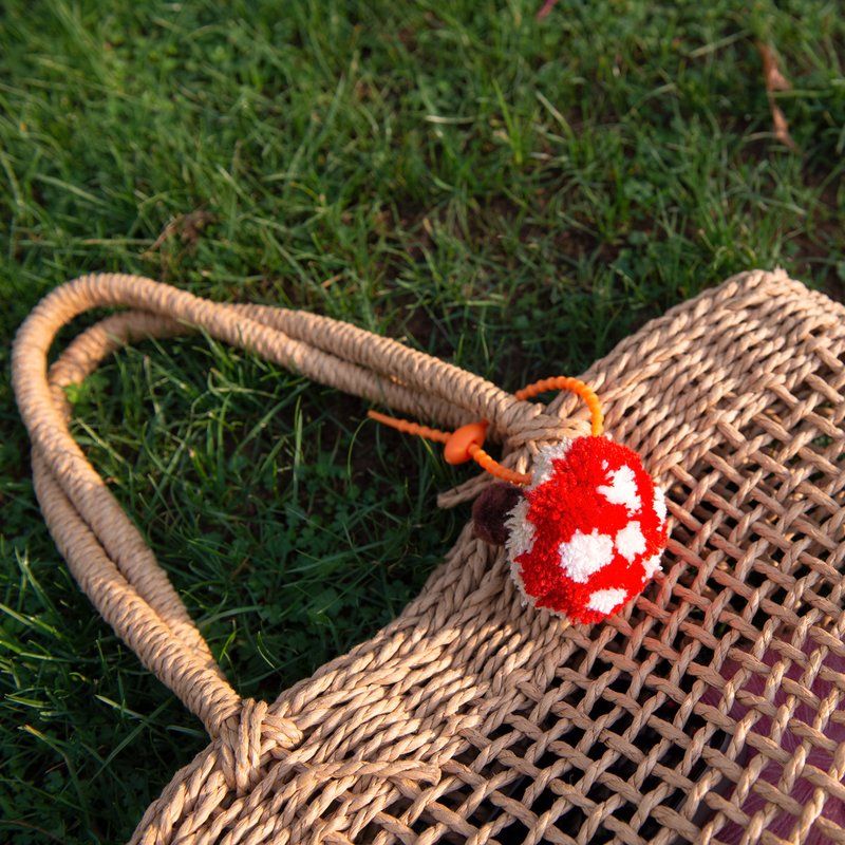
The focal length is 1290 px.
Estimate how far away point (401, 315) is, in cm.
54.0
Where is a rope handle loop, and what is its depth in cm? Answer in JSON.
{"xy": [105, 519], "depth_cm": 46.1}
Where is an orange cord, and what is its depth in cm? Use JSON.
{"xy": [476, 431], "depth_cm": 45.0}
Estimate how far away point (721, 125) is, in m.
0.575
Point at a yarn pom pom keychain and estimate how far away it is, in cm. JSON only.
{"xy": [567, 513], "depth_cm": 38.3}
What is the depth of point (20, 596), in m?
0.475
